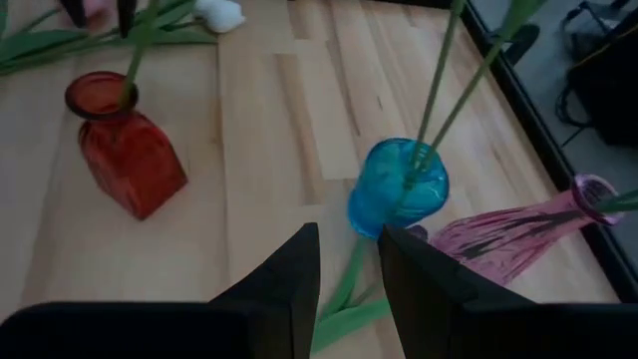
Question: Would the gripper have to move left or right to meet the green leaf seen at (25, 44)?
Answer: Left!

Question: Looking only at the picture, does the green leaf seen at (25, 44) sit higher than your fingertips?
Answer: Yes.

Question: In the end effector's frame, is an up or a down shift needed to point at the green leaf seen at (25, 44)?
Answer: You'd move up.

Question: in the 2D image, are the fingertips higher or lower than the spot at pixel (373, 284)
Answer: In the 2D image, the fingertips appear higher than the spot at pixel (373, 284).

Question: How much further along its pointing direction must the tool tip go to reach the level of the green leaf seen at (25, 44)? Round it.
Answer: About 25 centimetres along the axis.

